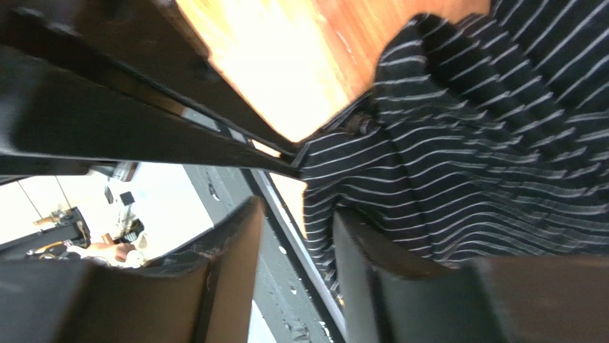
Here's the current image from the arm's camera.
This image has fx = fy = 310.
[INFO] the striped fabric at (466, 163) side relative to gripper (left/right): right
